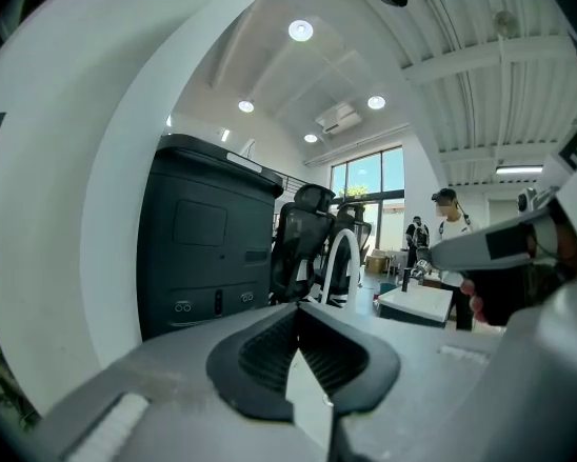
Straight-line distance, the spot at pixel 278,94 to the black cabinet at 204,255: 231.6 inches.
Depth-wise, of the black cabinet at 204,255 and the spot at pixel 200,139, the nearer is the spot at pixel 200,139.
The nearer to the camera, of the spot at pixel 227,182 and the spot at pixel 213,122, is the spot at pixel 227,182.
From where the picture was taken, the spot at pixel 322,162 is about 255.6 inches away.
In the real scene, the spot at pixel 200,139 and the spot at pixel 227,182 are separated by 6.3 inches, point to point.
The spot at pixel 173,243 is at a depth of 14.8 inches.
